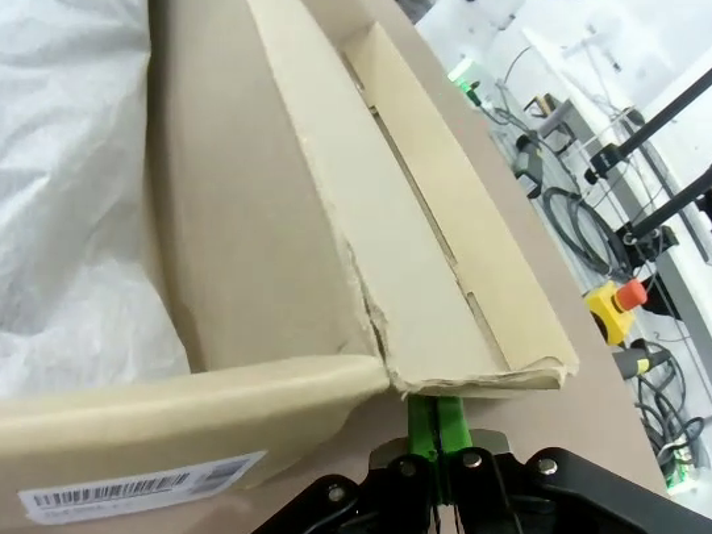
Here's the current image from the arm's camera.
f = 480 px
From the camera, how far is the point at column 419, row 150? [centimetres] 33.8 cm
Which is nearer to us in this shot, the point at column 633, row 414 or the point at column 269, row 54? The point at column 269, row 54
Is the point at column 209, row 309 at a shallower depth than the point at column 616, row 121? Yes
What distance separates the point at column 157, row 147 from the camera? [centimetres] 20.9 cm
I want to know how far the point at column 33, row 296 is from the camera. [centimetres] 10.4 cm
